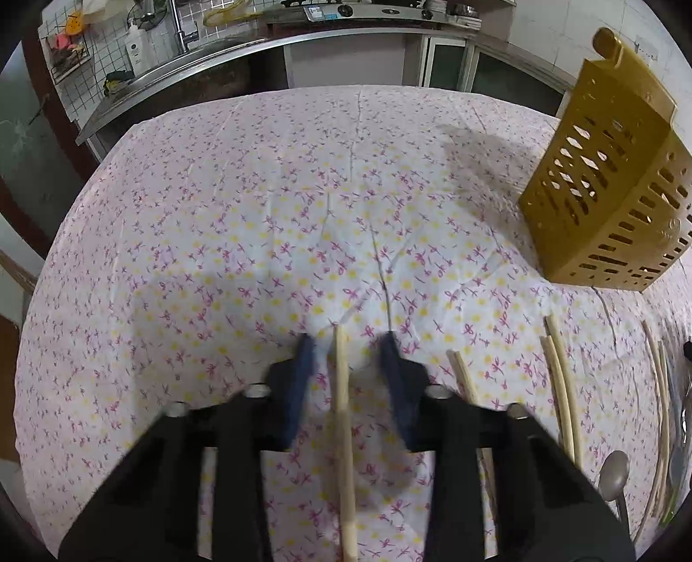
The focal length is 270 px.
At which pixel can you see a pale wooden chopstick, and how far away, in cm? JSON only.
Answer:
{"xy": [344, 434], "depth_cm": 10.3}

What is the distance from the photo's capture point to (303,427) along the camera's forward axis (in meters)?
0.104

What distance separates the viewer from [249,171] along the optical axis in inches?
7.14

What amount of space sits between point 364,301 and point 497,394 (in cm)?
8.3

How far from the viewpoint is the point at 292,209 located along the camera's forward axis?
161 millimetres

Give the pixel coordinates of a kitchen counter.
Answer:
(258, 45)

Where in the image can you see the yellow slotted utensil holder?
(608, 185)

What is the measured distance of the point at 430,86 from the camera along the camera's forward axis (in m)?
0.962

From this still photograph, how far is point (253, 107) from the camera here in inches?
9.59

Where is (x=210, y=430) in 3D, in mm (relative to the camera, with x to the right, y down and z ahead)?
(-41, 46, 65)

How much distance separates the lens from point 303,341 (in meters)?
0.115

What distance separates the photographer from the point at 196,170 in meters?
0.187

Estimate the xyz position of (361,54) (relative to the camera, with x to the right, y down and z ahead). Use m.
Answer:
(0.056, -0.817, 0.718)

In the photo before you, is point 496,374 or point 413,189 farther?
point 413,189

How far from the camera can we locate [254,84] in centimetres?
67.8

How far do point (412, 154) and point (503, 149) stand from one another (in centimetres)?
10.6

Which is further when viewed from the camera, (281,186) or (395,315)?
(281,186)

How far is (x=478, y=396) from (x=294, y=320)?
9.7cm

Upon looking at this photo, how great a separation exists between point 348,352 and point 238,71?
87.4 cm

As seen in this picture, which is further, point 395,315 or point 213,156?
point 213,156
